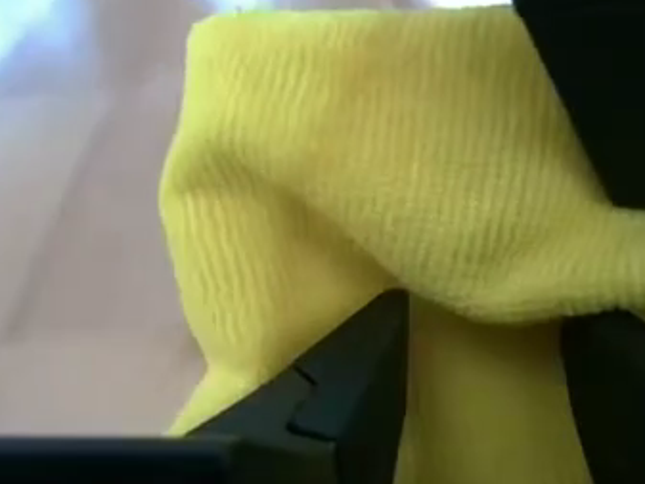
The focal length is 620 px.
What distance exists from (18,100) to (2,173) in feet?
0.150

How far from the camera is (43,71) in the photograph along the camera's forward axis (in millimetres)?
255

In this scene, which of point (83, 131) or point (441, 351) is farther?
point (83, 131)

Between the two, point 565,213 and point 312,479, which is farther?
point 565,213

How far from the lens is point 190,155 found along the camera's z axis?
10.4cm

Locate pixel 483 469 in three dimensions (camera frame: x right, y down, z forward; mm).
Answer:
(28, 40, 107)

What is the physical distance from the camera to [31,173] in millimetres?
206

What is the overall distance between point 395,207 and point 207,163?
0.031 metres

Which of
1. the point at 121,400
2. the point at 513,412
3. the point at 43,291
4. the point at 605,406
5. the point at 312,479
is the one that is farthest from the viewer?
the point at 43,291

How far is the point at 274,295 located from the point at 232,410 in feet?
0.138

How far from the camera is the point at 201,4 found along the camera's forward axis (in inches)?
11.29

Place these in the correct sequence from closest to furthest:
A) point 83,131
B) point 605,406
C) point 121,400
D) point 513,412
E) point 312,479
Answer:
point 312,479, point 605,406, point 513,412, point 121,400, point 83,131

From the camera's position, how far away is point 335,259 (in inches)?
4.30

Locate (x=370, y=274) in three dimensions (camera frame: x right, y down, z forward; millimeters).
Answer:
(9, 6, 109)

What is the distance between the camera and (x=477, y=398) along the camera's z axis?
0.111 m

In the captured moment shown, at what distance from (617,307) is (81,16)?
274mm

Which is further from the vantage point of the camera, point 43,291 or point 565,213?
point 43,291

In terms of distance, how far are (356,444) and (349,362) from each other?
0.046 feet

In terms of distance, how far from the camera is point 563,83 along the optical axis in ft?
0.265

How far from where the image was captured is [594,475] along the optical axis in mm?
88

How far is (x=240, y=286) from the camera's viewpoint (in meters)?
0.106

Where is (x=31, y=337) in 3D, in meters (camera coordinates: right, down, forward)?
(-0.065, 0.022, 0.157)
